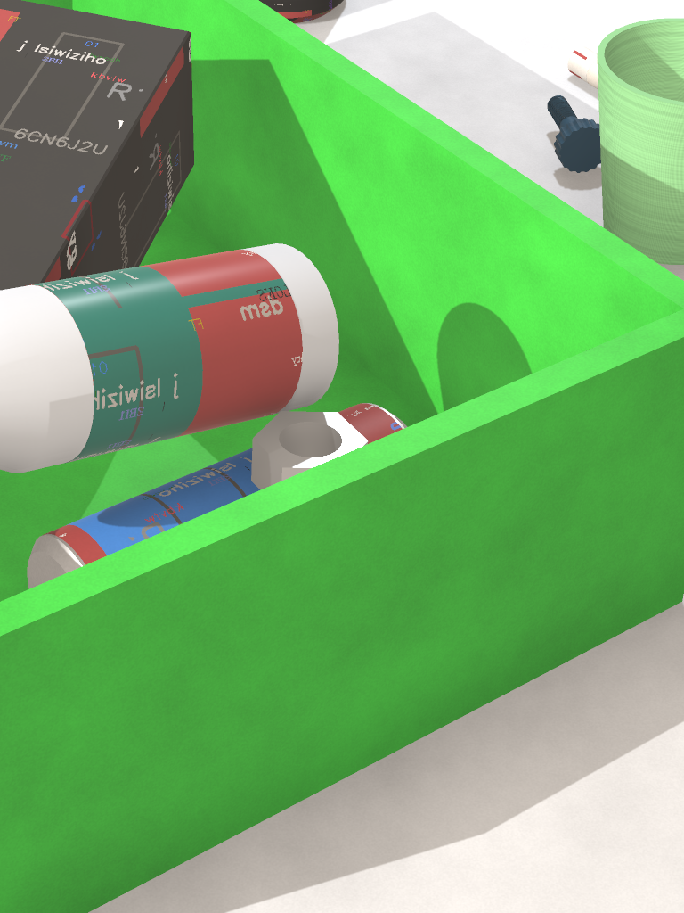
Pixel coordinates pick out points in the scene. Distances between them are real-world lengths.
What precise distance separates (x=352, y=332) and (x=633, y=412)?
19.9 cm

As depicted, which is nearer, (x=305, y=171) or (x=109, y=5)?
(x=305, y=171)

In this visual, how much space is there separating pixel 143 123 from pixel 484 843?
11.08 inches

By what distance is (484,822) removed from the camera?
0.627 meters

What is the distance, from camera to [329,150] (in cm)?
77.3

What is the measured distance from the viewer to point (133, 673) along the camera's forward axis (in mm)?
550

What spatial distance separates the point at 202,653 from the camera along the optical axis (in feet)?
1.849

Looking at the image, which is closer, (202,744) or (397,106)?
(202,744)

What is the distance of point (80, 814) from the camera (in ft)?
1.864

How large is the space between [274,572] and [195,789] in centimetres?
7.5

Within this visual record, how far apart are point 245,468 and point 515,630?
0.103 metres

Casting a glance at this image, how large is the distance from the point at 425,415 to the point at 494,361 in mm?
59

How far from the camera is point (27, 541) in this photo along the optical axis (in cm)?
71.8

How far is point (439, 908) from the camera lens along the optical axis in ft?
1.969

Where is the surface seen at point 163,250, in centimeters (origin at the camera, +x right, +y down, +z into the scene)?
(-7.6, -8.8, 87.0)

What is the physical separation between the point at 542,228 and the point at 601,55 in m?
0.198

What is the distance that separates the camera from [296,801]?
63.0 centimetres

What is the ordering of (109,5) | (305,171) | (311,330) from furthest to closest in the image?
(109,5), (305,171), (311,330)

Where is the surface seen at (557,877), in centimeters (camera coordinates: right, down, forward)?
(6.4, 12.6, 61.1)

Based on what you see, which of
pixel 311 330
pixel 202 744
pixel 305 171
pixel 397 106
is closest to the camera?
pixel 202 744

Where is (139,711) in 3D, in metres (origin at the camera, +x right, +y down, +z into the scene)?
(-0.056, 0.070, 0.560)

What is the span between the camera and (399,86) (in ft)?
3.281

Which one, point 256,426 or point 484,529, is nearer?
point 484,529
